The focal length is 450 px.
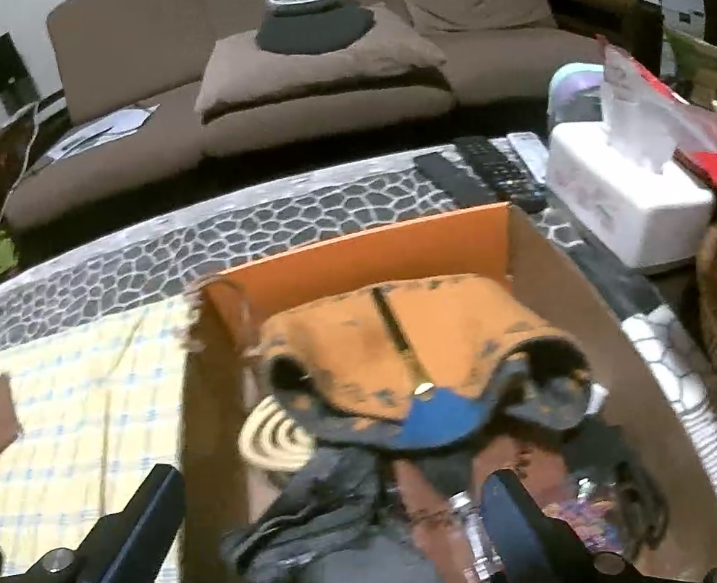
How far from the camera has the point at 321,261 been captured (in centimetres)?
31.5

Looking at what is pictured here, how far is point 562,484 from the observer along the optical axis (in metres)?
0.205

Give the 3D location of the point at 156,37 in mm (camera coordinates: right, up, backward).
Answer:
(-664, 899, -1237)

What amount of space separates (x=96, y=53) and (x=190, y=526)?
5.437ft

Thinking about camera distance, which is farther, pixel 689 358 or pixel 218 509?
pixel 689 358

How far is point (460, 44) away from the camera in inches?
44.20

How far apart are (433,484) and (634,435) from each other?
0.124 m

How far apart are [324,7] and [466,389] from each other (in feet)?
3.218

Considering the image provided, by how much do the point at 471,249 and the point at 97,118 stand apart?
1.533 meters

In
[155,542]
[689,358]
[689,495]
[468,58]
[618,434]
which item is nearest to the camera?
[155,542]

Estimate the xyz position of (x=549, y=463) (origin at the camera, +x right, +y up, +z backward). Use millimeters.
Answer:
(109, -93, -221)

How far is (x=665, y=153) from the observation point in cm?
32.2

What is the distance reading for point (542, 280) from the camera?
0.302 m

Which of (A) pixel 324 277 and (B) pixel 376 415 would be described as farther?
(A) pixel 324 277

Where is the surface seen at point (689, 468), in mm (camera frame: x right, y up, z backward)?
(166, -80, -162)

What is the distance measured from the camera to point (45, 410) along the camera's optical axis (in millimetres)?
353

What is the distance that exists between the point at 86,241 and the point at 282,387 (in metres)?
1.106

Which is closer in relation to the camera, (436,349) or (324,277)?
(436,349)

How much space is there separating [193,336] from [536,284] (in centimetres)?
24.1

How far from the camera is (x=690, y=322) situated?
12.83 inches

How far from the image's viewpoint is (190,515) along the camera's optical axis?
18.5cm

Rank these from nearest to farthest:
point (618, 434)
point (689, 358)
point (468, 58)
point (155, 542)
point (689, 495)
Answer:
point (155, 542), point (689, 495), point (618, 434), point (689, 358), point (468, 58)

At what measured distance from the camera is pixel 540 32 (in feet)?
4.001
